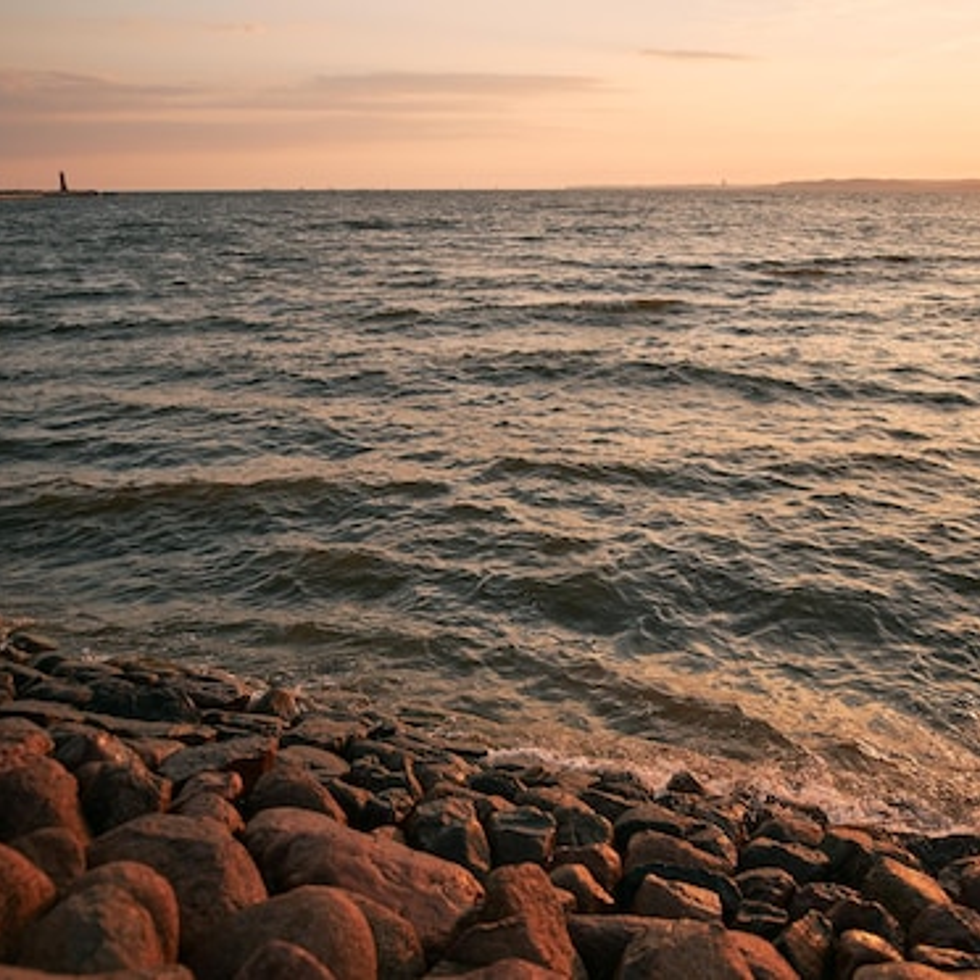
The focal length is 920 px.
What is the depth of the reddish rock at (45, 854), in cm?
354.1
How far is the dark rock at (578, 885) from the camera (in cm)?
431.4
